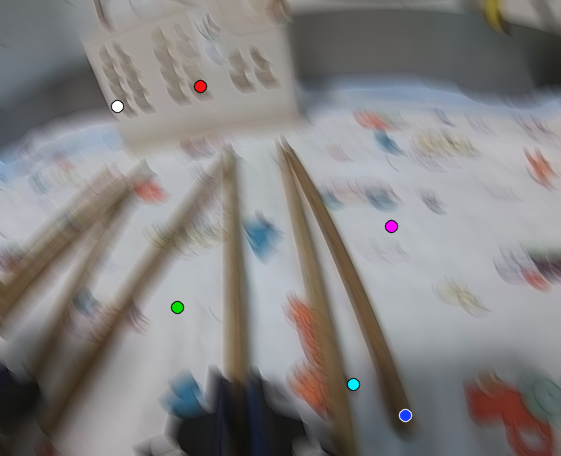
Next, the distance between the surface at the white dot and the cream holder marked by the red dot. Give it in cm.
9.6
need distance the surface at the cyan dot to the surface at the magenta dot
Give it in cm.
9.8
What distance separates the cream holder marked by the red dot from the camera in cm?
30.8
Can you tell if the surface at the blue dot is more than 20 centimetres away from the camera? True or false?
false
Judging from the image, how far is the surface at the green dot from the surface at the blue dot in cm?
11.2
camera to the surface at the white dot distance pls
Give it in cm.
33.0
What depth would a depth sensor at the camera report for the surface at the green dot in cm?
16.2
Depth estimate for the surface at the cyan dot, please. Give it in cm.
11.8
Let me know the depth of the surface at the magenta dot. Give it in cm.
19.1
